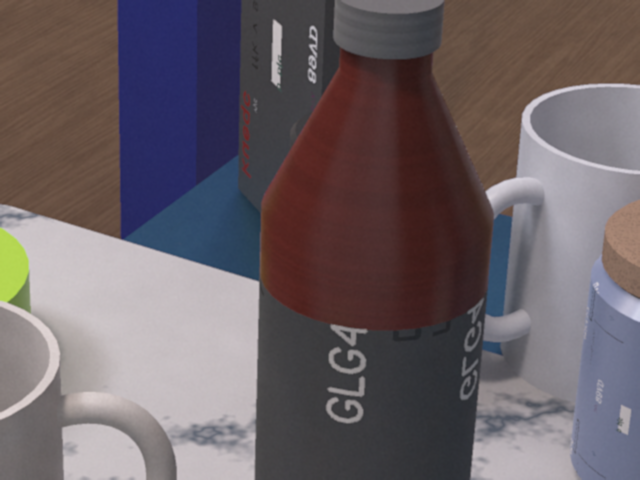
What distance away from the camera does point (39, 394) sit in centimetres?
54.6

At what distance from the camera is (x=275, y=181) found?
20.50 inches

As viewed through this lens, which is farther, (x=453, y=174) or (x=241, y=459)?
(x=241, y=459)

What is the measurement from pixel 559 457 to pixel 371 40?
0.820ft

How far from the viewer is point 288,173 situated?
1.682 ft

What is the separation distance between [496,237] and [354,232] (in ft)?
1.19

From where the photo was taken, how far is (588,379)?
25.36 inches

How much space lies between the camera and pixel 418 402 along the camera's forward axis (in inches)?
20.44

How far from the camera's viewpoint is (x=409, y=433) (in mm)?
523

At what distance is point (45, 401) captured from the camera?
1.806 ft

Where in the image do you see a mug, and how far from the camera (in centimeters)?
[562,224], 68.9 centimeters

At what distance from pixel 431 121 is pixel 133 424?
14.3 centimetres

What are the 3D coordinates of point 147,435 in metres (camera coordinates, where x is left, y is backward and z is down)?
(0.054, -0.567, 0.061)

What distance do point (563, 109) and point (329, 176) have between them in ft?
0.86

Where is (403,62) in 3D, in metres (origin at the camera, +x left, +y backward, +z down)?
(-0.023, -0.492, -0.048)

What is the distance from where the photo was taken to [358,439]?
1.713 feet

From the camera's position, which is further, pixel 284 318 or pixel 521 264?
pixel 521 264

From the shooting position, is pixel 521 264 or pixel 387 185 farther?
pixel 521 264
